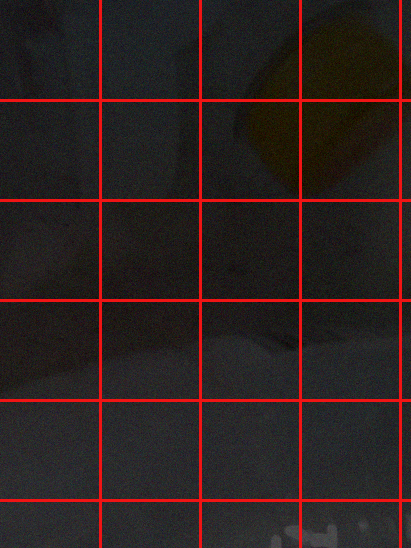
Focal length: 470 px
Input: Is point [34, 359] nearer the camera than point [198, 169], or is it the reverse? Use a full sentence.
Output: Between point [198, 169] and point [34, 359], the nearer to the camera turns out to be point [34, 359].
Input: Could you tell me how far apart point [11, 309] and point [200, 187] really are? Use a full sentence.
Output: Point [11, 309] and point [200, 187] sit about 5.8 centimetres from each other.
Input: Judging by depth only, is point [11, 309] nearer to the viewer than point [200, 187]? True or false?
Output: true
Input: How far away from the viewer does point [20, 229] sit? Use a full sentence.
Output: Along the camera's viewing axis, point [20, 229] is 12.3 centimetres out.
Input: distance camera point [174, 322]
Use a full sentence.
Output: Judging by eye, point [174, 322] is 11.8 centimetres from the camera.
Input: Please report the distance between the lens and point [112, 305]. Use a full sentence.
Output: In this image, the depth of point [112, 305] is roughly 11.8 centimetres.
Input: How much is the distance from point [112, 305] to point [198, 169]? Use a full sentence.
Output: The segment joining point [112, 305] and point [198, 169] has a length of 4.6 centimetres.
